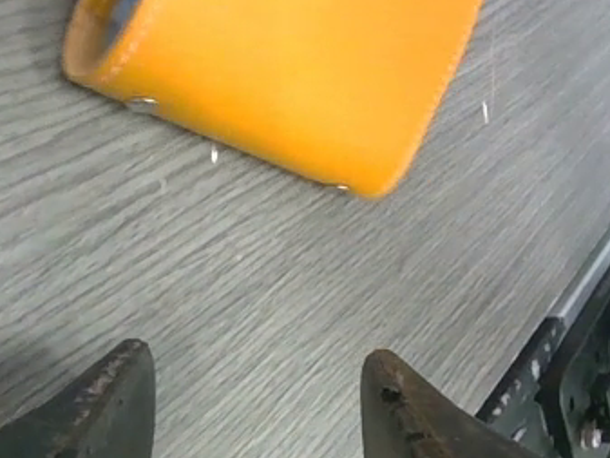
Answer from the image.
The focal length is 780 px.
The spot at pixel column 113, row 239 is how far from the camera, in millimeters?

about 164 millimeters

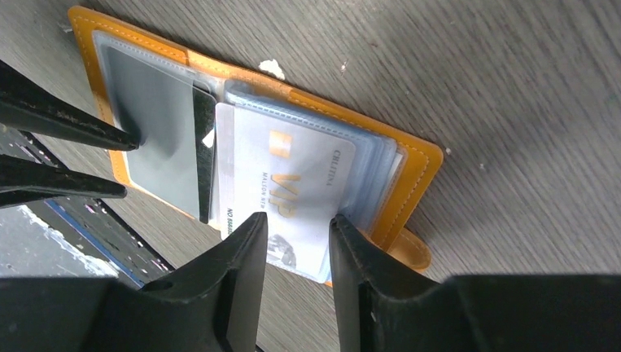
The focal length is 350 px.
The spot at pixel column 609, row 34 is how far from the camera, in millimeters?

about 84 millimeters

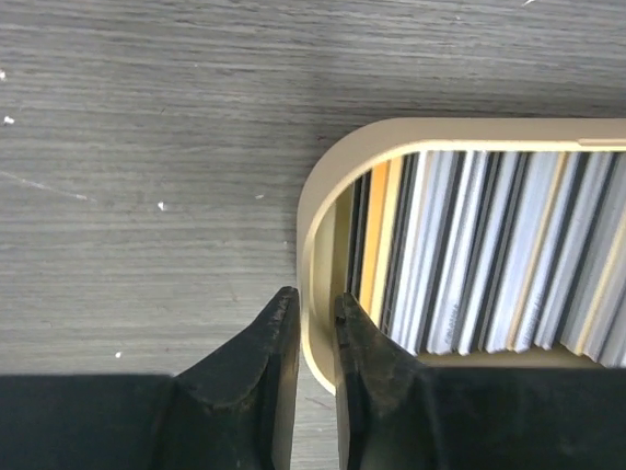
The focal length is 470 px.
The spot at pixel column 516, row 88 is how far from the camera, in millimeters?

about 173 millimeters

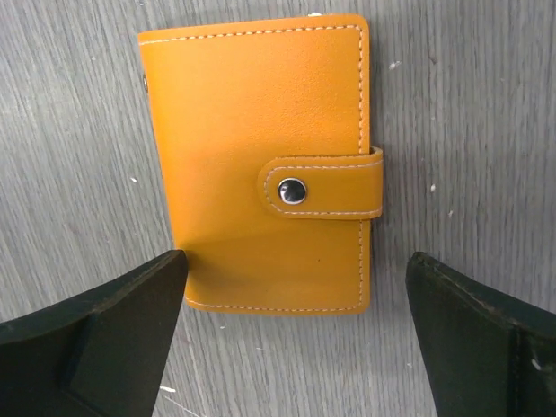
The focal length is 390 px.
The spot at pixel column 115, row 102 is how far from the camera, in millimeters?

about 156 millimeters

